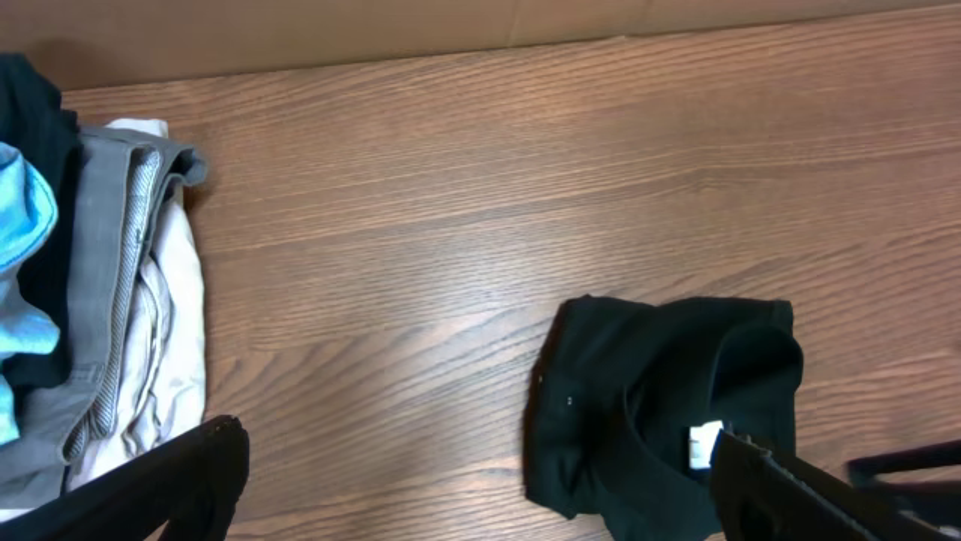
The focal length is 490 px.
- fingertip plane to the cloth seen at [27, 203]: 18.7 cm.
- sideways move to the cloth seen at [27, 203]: Left 25.3 cm.
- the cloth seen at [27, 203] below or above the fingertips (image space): Above.
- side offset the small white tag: Right 15.7 cm.
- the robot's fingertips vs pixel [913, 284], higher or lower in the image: Lower.
